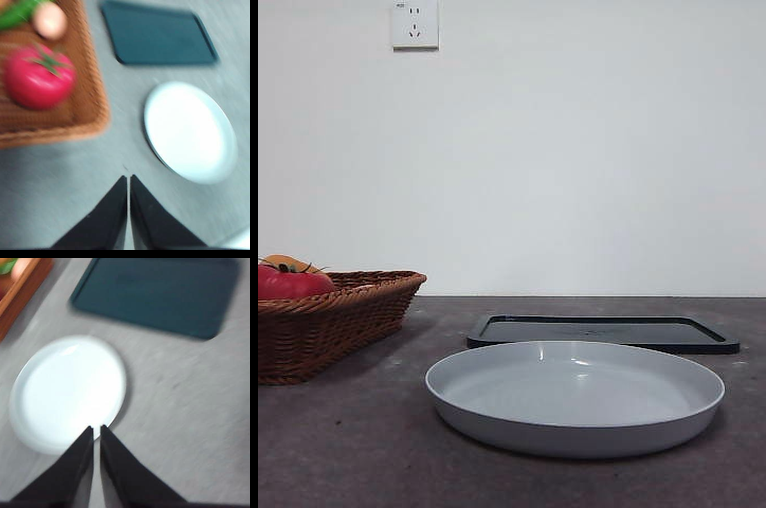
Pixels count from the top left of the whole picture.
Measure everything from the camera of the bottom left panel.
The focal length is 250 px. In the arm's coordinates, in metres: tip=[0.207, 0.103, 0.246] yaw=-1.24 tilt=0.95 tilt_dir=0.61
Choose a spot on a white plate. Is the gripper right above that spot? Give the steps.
White plate: pixel (69, 390)
Spot straight below the gripper: (160, 485)
Offset right in the image ~ -0.125 m
Offset up in the image ~ 0.139 m
Image right, in the arm's axes = (cos(yaw), sin(yaw)) = (cos(-1.24), sin(-1.24)) = (0.325, -0.946)
Image up, in the arm's axes = (-sin(yaw), cos(yaw)) = (0.946, 0.325)
Move = offset right * image right + offset up * image up = -0.125 * (0.325, -0.946) + 0.139 * (0.946, 0.325) = (0.091, 0.163) m
Goal = tip + move = (0.207, 0.103) + (0.091, 0.163) = (0.298, 0.266) m
Distance to move = sqrt(0.091**2 + 0.163**2) = 0.187 m
Lined up (within 0.02 m)? 0.187 >= 0.02, so no
